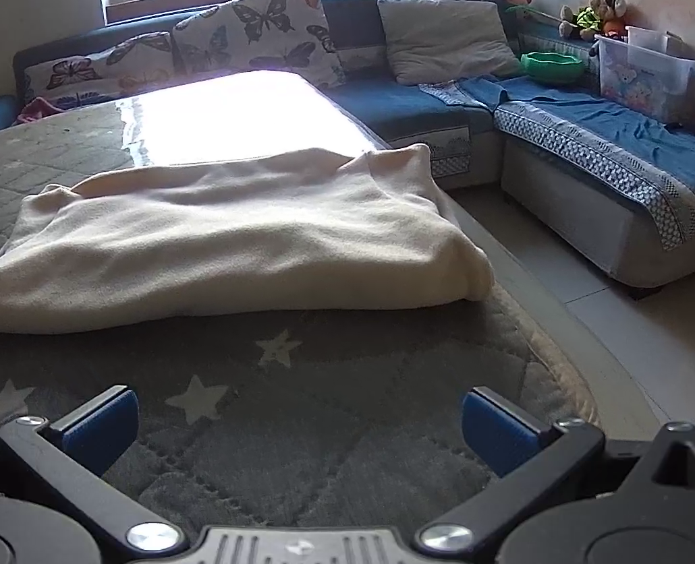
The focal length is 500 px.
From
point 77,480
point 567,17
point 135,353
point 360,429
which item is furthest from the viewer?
point 567,17

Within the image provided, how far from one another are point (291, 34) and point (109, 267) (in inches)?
72.14

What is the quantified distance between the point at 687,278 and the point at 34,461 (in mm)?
1698

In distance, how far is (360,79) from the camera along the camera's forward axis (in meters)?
1.968

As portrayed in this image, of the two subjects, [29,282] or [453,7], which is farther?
[453,7]

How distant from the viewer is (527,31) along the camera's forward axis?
6.767 feet

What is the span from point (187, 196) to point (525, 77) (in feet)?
6.274

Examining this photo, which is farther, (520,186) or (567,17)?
(567,17)

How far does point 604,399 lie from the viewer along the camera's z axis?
0.192 metres

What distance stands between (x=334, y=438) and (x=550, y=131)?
4.818ft

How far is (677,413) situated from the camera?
0.944 meters

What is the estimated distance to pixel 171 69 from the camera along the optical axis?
1.716 meters

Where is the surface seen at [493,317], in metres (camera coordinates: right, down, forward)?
(0.068, 0.016, 0.227)

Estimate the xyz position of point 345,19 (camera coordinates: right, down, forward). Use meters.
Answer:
(0.013, -1.103, 1.919)

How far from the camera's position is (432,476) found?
159 mm

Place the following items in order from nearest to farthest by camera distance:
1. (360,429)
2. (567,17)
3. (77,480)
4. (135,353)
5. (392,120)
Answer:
(77,480) < (360,429) < (135,353) < (392,120) < (567,17)

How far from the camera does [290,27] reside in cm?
178.0

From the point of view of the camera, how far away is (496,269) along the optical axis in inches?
10.54

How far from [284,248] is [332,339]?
1.83 inches

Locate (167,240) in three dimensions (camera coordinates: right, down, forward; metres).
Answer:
(-0.089, -0.021, 0.238)

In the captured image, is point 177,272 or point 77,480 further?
point 177,272

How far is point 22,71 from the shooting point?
61.83 inches

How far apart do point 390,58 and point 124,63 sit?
1085 millimetres
